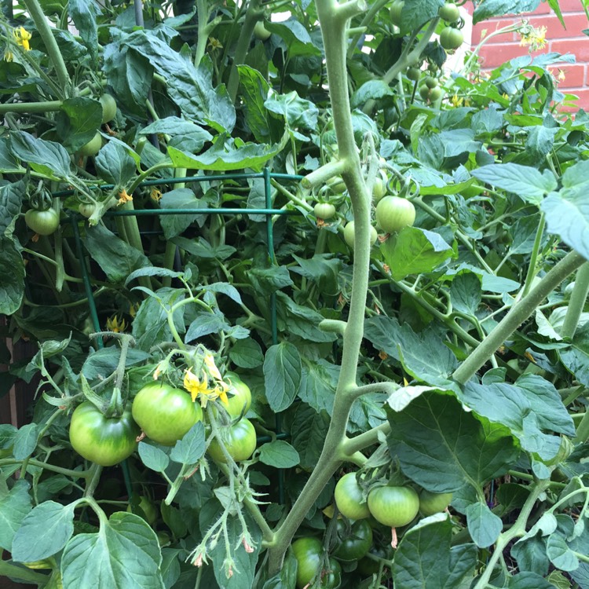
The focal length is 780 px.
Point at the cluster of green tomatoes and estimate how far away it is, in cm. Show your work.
Location: (162, 424)
Edges: (69, 432), (248, 419)
Size in pixels = √((248 − 69)² + (432 − 419)²) = 179 px
Physical size ≈ 16.3 cm
Depth = focal length × physical size / size in pixels = 780 × 16.3 / 179 = 71.0 cm
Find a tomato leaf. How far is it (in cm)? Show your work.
Location: (447, 444)
Edges: (390, 424), (510, 463)
Size in pixels = √((510 − 390)² + (463 − 424)²) = 126 px
Physical size ≈ 11.3 cm
Depth = focal length × physical size / size in pixels = 780 × 11.3 / 126 = 70.0 cm
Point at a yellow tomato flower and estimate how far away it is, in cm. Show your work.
Location: (198, 388)
Edges: (184, 373), (210, 400)
Size in pixels = √((210 − 184)² + (400 − 373)²) = 37 px
Physical size ≈ 3.3 cm
Depth = focal length × physical size / size in pixels = 780 × 3.3 / 37 = 69.6 cm
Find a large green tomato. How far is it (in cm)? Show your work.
Location: (102, 435)
Edges: (70, 423), (136, 447)
Size in pixels = √((136 − 70)² + (447 − 423)²) = 70 px
Physical size ≈ 6.4 cm
Depth = focal length × physical size / size in pixels = 780 × 6.4 / 70 = 71.3 cm
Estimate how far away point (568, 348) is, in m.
0.914
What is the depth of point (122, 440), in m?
0.719
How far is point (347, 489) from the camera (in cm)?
74.2
